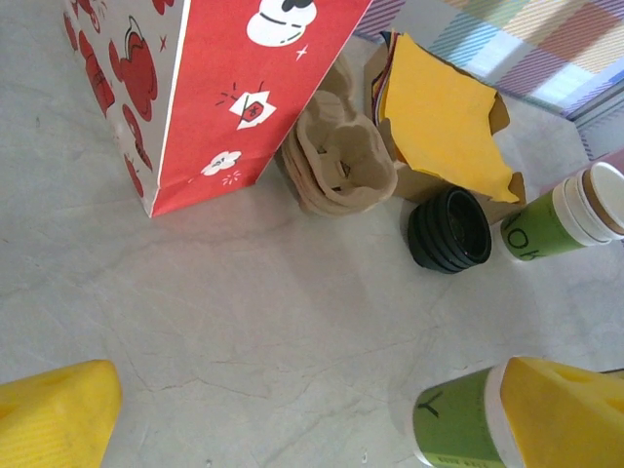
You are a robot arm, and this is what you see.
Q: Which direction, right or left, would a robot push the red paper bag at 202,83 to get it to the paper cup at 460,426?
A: right
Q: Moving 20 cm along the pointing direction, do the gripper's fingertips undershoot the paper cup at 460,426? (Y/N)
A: N
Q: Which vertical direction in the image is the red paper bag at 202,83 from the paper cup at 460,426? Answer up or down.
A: up
